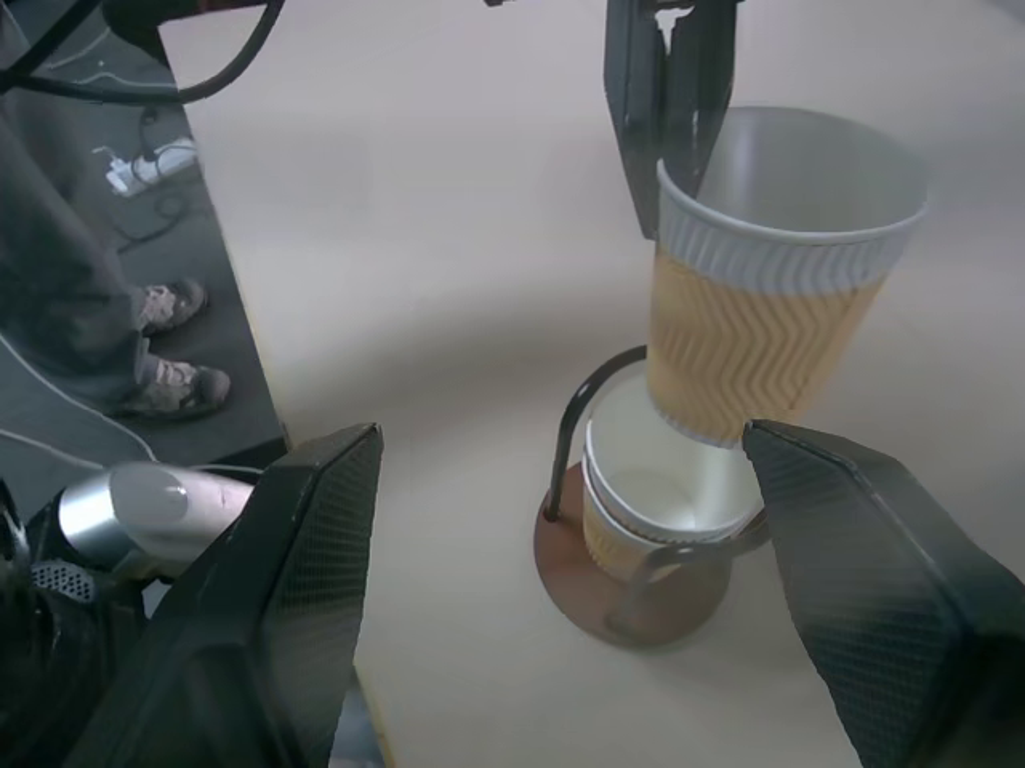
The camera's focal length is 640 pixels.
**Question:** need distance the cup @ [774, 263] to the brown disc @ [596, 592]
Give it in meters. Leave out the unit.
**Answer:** 0.220

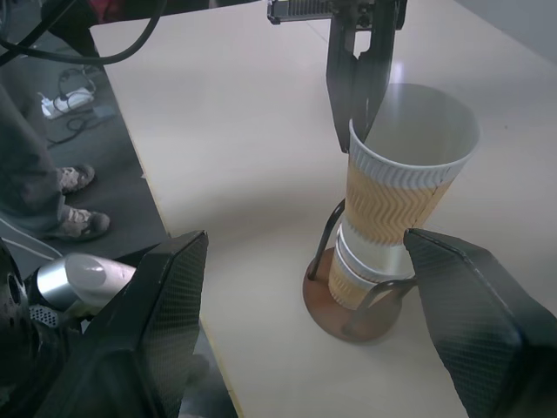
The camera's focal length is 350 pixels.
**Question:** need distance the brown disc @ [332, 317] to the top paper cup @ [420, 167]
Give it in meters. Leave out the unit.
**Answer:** 0.217

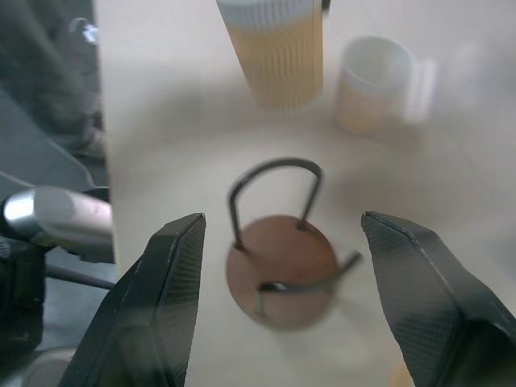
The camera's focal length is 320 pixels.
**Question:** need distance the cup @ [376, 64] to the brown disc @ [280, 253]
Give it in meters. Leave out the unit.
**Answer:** 0.227

